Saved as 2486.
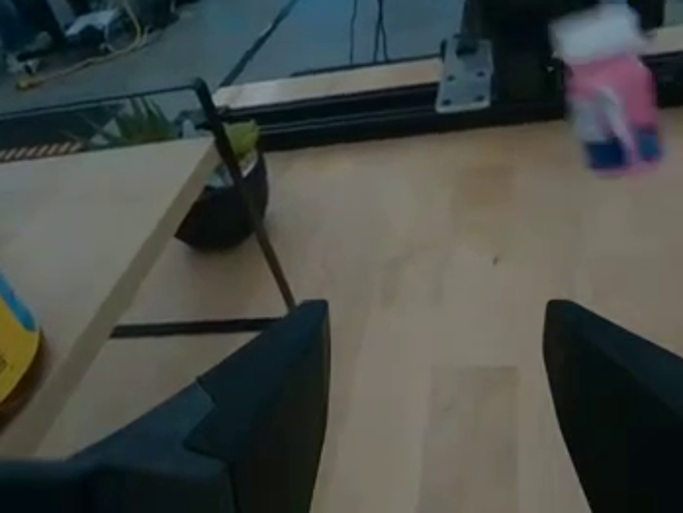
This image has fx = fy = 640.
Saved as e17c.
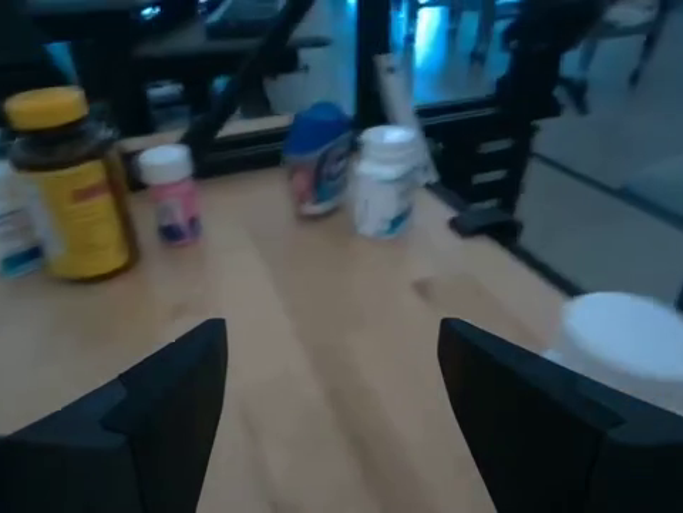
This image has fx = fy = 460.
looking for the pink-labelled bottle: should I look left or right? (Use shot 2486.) Right
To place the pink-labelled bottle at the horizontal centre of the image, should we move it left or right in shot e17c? Right
